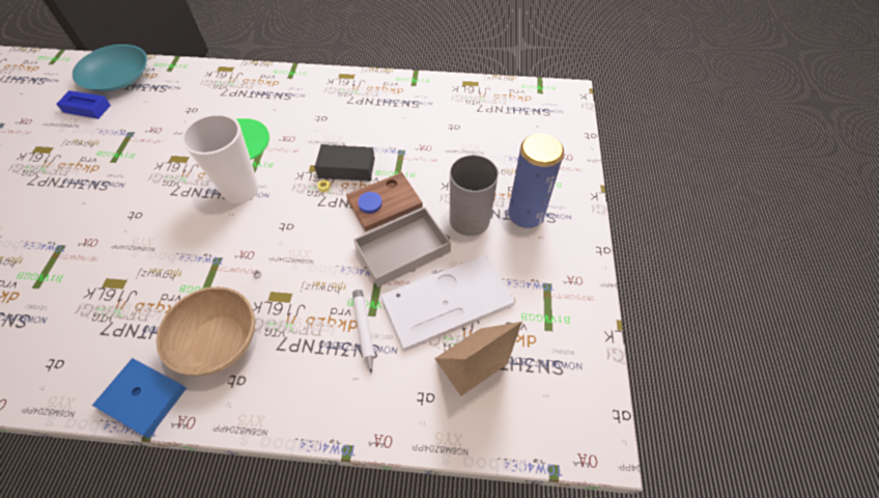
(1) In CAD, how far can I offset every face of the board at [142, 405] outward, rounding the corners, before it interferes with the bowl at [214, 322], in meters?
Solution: Around 0.014 m
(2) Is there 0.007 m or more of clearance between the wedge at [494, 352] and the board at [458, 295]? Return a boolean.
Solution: True
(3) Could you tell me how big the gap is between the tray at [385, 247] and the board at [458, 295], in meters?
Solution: Around 0.017 m
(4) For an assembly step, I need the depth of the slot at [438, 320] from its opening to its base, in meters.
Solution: Around 0.003 m
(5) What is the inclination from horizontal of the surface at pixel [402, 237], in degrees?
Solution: Around 0°
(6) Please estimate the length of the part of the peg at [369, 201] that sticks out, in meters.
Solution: Around 0.008 m
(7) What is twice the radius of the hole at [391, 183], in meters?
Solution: Around 0.017 m
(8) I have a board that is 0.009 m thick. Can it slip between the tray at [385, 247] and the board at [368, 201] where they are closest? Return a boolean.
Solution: True
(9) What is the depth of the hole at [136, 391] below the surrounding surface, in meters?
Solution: Around 0.007 m
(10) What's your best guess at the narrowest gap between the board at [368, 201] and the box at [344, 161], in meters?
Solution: Around 0.015 m
